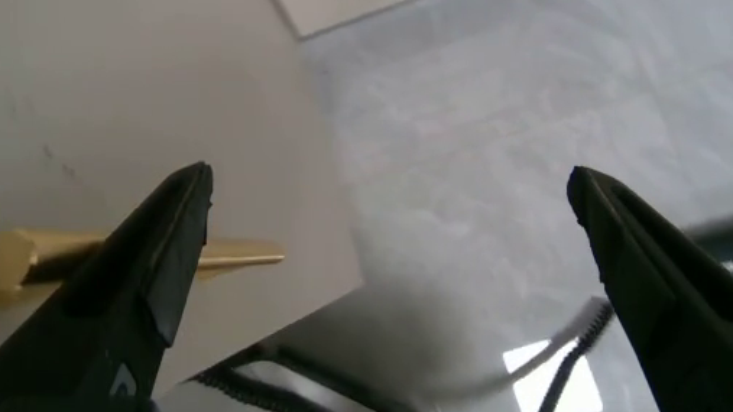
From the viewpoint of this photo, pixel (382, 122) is 31.7 inches away.
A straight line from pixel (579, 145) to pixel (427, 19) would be 13.2 inches long.
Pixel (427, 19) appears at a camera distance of 32.4 inches.
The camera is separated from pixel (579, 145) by 29.6 inches.
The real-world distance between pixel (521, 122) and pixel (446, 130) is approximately 4.8 inches.
